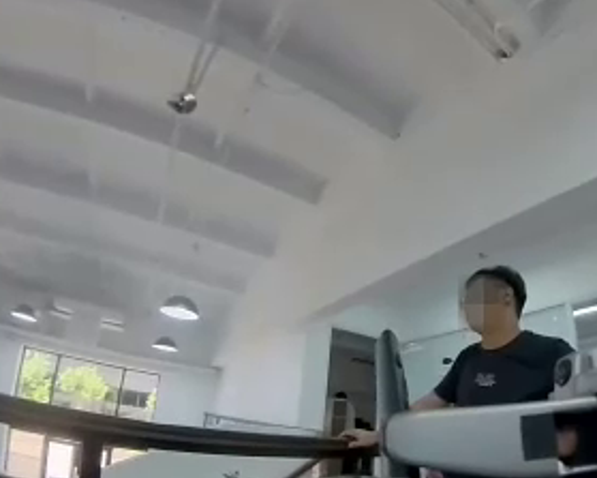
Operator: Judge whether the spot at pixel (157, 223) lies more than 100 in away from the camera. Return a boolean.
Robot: true
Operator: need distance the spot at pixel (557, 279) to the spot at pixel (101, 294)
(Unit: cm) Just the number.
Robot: 718
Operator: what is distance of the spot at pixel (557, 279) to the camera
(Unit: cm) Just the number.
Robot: 286
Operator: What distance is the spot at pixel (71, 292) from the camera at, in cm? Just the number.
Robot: 561
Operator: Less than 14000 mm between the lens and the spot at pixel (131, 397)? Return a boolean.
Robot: true
